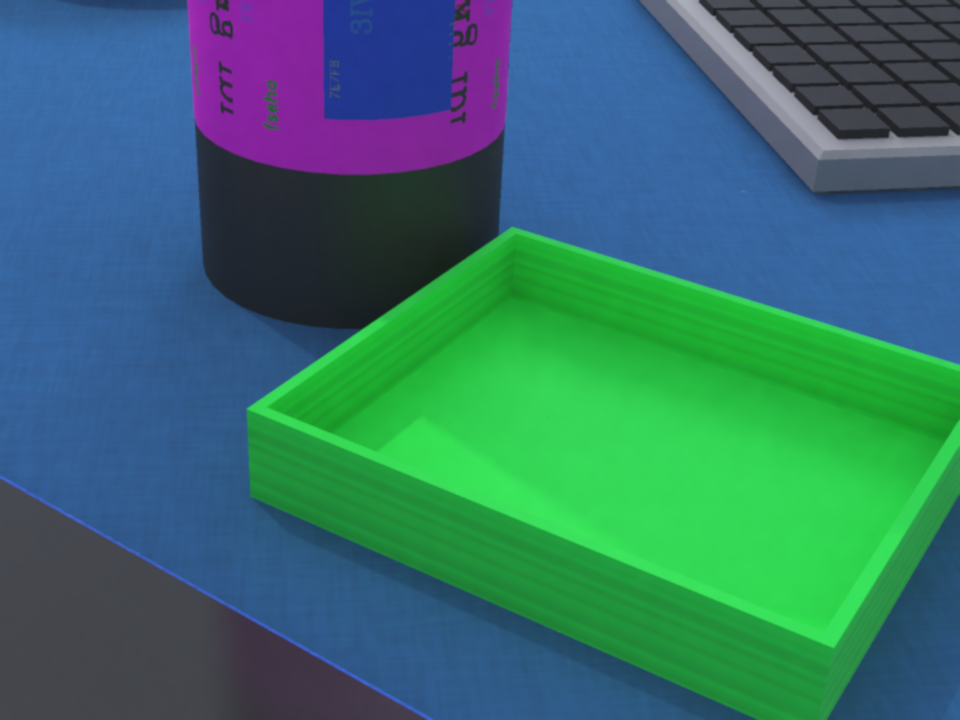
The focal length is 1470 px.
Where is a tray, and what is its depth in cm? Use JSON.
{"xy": [632, 463], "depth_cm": 30.3}
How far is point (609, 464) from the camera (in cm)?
30.2
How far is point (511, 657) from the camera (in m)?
0.256
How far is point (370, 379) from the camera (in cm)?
31.4
